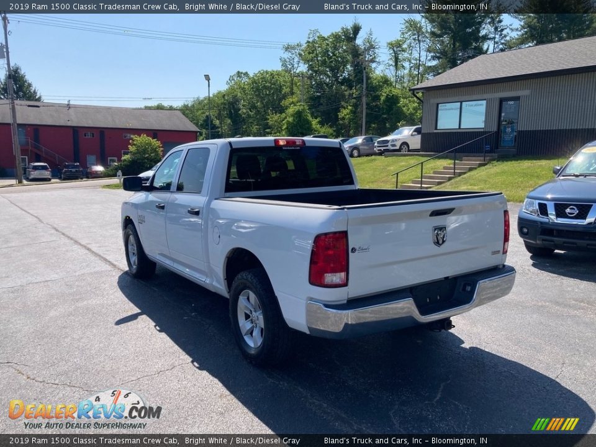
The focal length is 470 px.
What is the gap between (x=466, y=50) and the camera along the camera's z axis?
168ft

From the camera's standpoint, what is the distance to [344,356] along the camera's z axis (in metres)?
4.33

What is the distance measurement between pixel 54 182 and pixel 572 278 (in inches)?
1669

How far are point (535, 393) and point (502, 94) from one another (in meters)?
19.6

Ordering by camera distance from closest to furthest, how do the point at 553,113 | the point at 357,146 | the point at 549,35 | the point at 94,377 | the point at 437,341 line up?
1. the point at 94,377
2. the point at 437,341
3. the point at 553,113
4. the point at 357,146
5. the point at 549,35

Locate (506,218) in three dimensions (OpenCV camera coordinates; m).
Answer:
(1.90, -0.05, 4.28)

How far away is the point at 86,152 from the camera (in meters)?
56.6

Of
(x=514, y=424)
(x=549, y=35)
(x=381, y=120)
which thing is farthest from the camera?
(x=381, y=120)

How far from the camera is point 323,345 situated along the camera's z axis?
15.0ft

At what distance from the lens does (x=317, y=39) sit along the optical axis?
206 ft

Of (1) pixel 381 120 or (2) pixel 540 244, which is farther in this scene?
(1) pixel 381 120

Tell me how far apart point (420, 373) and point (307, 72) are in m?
63.9

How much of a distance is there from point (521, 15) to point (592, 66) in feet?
125

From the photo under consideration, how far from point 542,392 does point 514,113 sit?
19285 mm

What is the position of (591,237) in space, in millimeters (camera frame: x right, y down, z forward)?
(4132, 197, 6625)

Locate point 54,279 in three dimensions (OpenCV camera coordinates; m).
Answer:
(-3.70, 0.85, 7.14)

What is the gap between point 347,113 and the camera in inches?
2159

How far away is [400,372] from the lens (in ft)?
13.1

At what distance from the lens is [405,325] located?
3.50 m

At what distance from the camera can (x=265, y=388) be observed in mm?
3721

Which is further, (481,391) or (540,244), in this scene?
(540,244)

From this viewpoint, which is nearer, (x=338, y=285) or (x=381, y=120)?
(x=338, y=285)

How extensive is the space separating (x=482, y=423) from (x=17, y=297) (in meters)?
5.93
